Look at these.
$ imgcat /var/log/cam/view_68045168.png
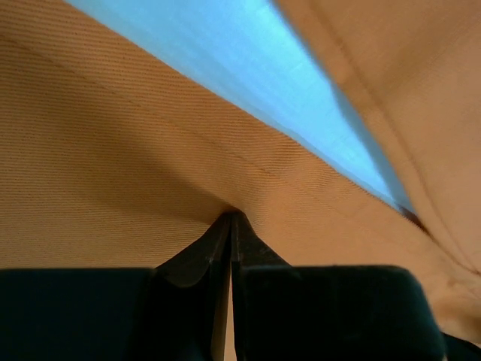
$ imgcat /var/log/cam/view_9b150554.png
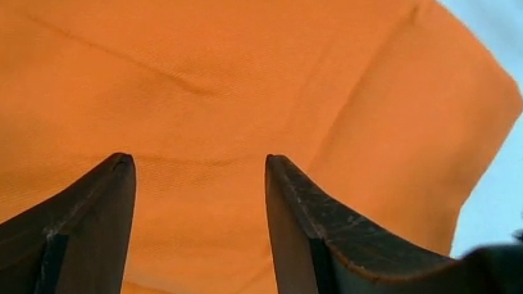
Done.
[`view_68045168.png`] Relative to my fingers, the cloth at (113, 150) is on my left.
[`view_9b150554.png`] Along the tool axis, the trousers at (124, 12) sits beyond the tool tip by 9.4 cm.
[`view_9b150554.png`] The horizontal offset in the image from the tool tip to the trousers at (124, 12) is 3.6 cm left.
